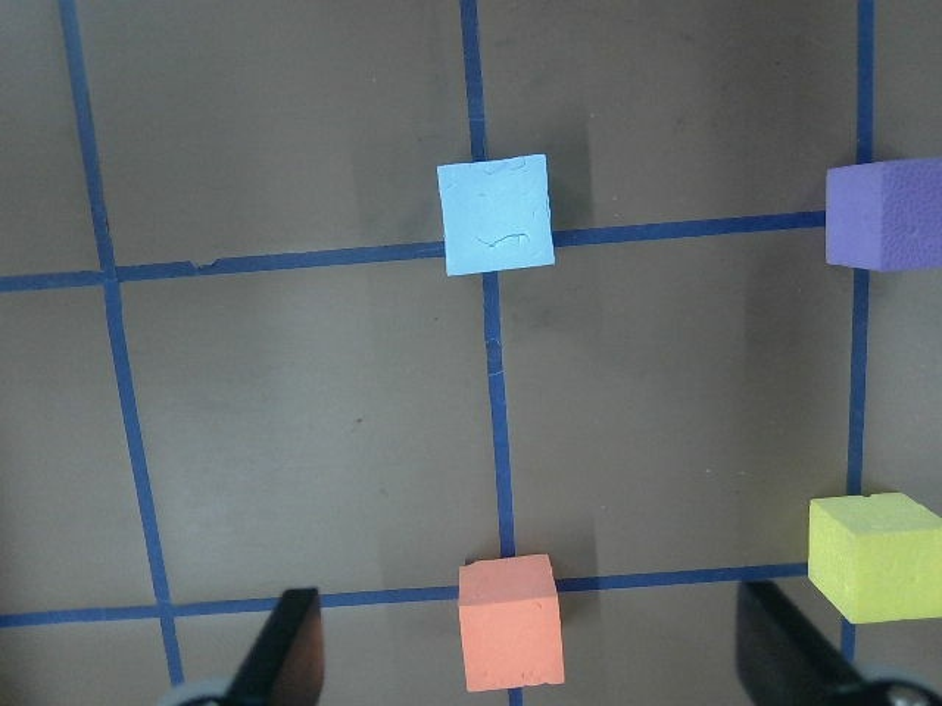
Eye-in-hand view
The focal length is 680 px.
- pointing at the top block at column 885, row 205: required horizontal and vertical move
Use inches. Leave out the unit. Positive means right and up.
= 8.2, 4.5
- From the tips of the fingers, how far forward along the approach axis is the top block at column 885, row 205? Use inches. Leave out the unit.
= 8.7
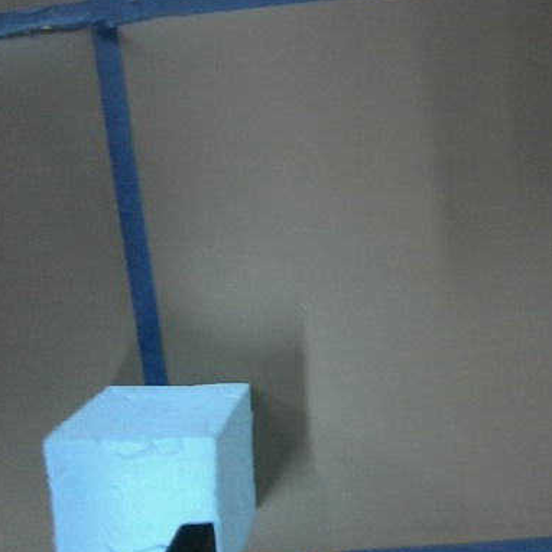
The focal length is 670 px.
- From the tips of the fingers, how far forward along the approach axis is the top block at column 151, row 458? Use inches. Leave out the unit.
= 2.5
